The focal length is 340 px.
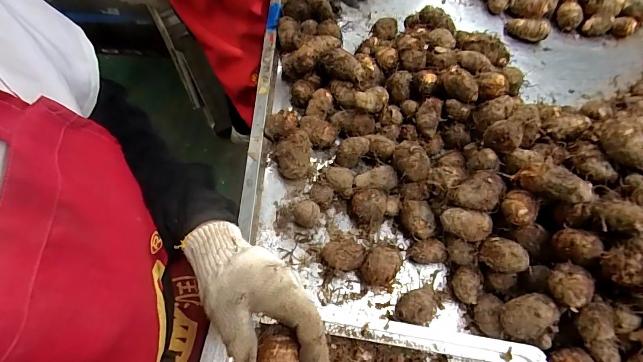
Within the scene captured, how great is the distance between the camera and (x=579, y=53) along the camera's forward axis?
0.680m

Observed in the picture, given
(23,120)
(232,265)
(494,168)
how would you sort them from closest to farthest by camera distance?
1. (23,120)
2. (232,265)
3. (494,168)

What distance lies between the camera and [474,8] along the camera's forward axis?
2.456 ft

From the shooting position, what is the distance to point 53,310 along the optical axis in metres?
0.179

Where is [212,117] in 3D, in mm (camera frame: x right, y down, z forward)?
(-461, -270, 1438)

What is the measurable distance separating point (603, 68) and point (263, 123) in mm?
663

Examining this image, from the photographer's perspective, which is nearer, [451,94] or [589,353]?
[589,353]

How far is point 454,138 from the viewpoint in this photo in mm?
540

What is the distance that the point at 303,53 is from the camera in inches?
21.96

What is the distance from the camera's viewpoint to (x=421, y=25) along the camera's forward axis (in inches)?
24.78

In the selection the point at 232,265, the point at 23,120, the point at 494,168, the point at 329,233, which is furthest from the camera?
the point at 329,233

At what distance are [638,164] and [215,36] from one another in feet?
2.344

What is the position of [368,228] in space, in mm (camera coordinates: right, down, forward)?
(69, 69, 499)

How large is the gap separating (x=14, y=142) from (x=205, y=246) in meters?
0.155

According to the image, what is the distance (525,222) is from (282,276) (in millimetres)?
321

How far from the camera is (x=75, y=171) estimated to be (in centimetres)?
20.3

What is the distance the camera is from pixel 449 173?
18.81 inches

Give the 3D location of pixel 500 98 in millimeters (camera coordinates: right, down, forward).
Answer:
(263, -122, 501)

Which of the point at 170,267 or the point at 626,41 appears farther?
the point at 626,41

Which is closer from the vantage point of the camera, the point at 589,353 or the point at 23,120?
the point at 23,120

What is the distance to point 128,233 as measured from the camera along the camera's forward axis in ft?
0.751

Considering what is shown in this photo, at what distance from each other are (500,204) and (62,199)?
44.8cm

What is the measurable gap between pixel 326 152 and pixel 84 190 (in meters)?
0.401
